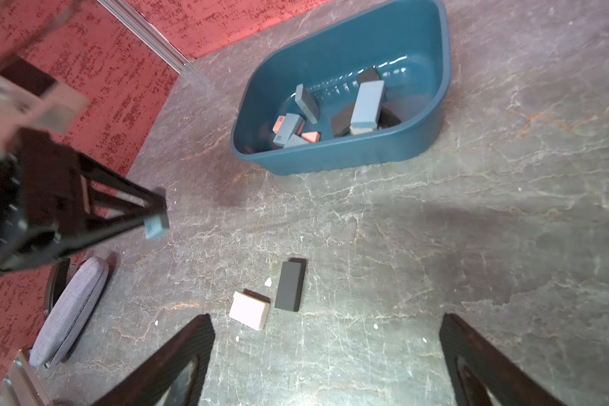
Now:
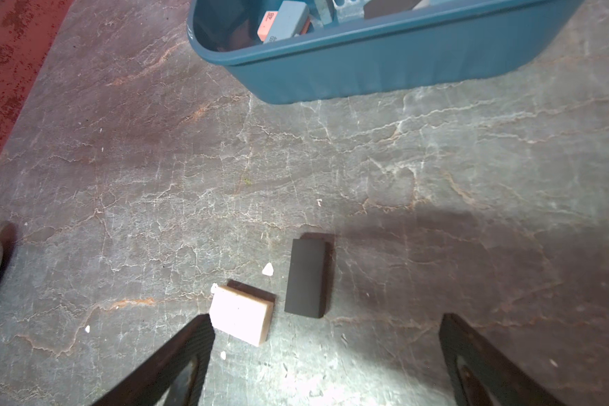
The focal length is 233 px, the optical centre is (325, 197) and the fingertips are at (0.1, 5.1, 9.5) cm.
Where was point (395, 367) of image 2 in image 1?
[336, 344]
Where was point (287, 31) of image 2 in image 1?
[288, 132]
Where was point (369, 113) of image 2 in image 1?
[335, 181]
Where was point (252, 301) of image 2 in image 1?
[257, 302]
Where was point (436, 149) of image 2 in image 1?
[371, 205]
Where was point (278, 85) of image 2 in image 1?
[279, 167]
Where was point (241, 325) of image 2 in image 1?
[249, 317]
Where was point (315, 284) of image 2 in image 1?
[293, 291]
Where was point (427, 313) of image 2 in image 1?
[357, 309]
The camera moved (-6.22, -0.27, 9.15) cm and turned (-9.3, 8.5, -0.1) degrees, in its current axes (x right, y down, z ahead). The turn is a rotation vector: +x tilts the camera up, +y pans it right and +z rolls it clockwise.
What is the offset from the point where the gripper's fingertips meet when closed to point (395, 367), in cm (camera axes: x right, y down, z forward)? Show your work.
In image 1: (336, 344)
Lens distortion: small
Corrected for the turn = (336, 344) rotated by (9.3, -8.5, 0.1) degrees = (302, 296)
Shift in x = 302 - 395 = -93 px
Pixels from centre = 302 - 325 = -23 px
Depth = (focal length · move right - pixels from centre · move ahead) / shift = (233 · (-6.22) - (-23) · 9.15) / (-93) = (-1449.26 - (-210.45)) / (-93) = -1238.81 / (-93) = 13.3 cm
Right of the camera ≈ 4.0 cm
Down from the camera ≈ 9.1 cm
From the fingertips = (right, down, depth) - fingertips = (4.0, 9.1, 13.3) - (0.1, 5.1, 9.5) = (3.9, 4.0, 3.8) cm
Between the fingers? no
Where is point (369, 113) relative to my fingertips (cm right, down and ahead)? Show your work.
In image 1: (335, 181)
Lens distortion: small
Corrected for the turn = (335, 181) rotated by (9.3, -8.5, 0.1) degrees = (300, 142)
Shift in x = 300 - 369 = -69 px
Pixels from centre = 300 - 325 = -25 px
Depth = (focal length · move right - pixels from centre · move ahead) / shift = (233 · (-6.22) - (-25) · 9.15) / (-69) = (-1449.26 - (-228.75)) / (-69) = -1220.51 / (-69) = 17.7 cm
Right of the camera ≈ 3.3 cm
Down from the camera ≈ -6.0 cm
From the fingertips = (right, down, depth) - fingertips = (3.3, -6.0, 17.7) - (0.1, 5.1, 9.5) = (3.2, -11.1, 8.2) cm
Between the fingers? no
